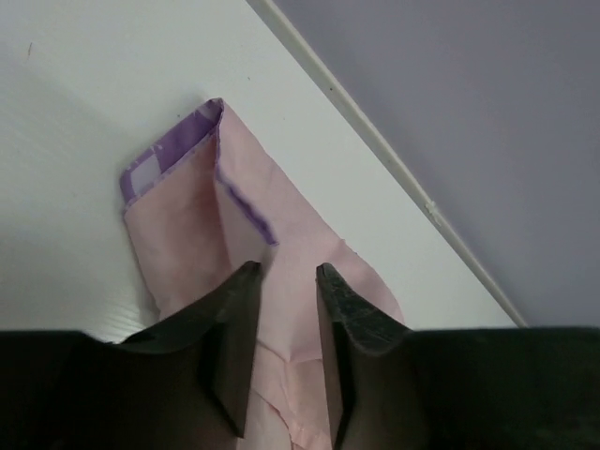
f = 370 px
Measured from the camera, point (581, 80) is 0.279 meters away.
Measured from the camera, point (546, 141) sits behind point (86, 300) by 0.176 meters.
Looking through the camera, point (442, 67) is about 0.305 meters away.
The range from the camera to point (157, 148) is 0.190 meters.
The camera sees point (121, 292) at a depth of 0.174 meters.
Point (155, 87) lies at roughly 0.197 meters from the camera.
